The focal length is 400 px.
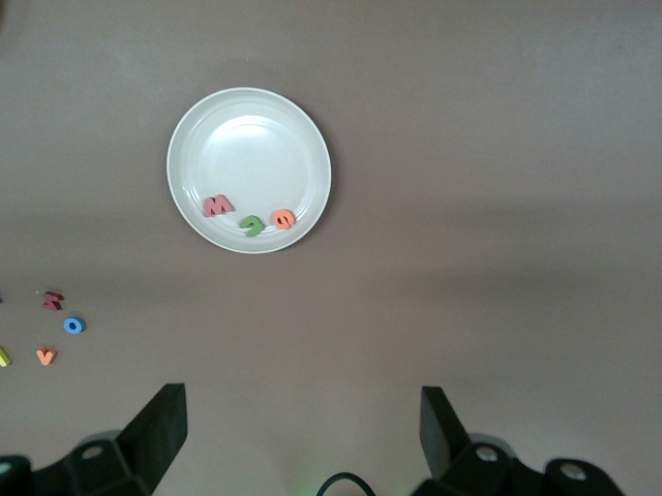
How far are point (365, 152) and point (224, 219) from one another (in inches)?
7.84

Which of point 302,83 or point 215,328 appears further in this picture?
point 215,328

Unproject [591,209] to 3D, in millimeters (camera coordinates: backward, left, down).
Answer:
(-508, -329, -52)

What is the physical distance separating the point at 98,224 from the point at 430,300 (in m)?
0.46

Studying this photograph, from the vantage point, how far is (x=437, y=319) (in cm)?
55.8

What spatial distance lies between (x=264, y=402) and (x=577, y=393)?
46.7 cm

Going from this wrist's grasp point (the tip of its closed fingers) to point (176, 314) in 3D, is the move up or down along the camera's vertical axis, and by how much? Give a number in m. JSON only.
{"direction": "down", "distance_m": 0.033}

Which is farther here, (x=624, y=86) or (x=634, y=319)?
(x=634, y=319)

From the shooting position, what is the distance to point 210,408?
61.4 centimetres

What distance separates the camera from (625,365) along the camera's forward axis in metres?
0.57

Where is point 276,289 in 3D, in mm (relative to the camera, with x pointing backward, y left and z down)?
(-552, 78, 55)

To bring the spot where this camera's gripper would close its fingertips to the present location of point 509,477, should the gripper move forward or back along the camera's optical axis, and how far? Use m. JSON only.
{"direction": "back", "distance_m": 0.067}

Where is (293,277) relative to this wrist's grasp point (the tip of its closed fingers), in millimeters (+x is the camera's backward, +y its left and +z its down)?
(-382, 44, -22)

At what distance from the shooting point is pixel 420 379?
58.7 cm

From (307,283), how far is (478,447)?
1.468 feet

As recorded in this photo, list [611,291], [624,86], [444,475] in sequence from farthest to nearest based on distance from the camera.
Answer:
[611,291] → [624,86] → [444,475]

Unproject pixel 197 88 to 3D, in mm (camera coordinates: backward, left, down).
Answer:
(-477, 164, -194)

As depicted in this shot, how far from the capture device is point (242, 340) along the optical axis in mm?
576

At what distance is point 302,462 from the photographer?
0.64 m

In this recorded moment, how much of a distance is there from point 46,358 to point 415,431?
1.853ft

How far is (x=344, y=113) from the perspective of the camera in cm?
48.1

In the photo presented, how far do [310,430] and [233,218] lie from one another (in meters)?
0.35

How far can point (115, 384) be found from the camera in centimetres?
60.5

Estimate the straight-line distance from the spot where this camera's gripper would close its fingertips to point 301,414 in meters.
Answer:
0.49

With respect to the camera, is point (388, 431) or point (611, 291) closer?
point (611, 291)

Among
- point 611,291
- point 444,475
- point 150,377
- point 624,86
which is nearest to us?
point 444,475

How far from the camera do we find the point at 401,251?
1.740ft
